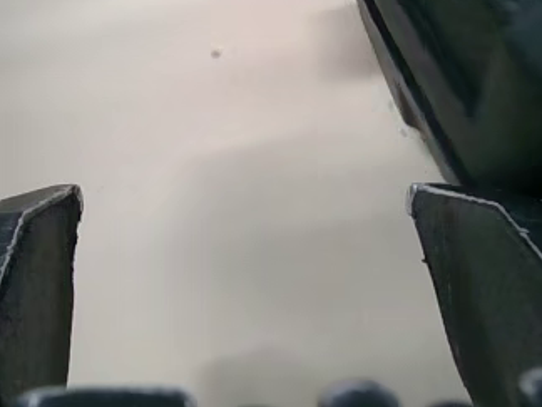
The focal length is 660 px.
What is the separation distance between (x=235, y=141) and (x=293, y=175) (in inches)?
0.74

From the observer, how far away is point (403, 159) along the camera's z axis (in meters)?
0.142

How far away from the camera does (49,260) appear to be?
0.266 ft

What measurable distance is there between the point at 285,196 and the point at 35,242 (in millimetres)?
74

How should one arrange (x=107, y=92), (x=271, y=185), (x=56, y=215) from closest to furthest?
1. (x=56, y=215)
2. (x=271, y=185)
3. (x=107, y=92)

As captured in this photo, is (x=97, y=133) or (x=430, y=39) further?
(x=97, y=133)

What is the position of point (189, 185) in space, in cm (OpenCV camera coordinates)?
(-1.9, -0.4, 15.2)

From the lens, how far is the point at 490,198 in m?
0.083

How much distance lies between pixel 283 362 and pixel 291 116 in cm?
6.2

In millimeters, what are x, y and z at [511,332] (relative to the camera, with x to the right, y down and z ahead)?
(27, 14, 78)

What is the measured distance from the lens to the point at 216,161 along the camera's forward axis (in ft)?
0.507

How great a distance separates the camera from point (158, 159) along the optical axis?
0.159 meters

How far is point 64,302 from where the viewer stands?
0.294ft

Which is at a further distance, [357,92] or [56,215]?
[357,92]

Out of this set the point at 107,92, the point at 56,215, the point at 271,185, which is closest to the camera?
the point at 56,215

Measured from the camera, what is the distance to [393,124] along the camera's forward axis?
150mm

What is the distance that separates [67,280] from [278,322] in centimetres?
4.5

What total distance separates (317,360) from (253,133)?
61 millimetres

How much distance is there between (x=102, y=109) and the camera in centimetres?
17.4

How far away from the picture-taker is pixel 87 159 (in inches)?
6.47

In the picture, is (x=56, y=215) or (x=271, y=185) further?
(x=271, y=185)

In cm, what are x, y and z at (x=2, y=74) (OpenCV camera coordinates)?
(-8.1, -3.9, 19.2)

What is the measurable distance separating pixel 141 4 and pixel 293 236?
10.0 centimetres
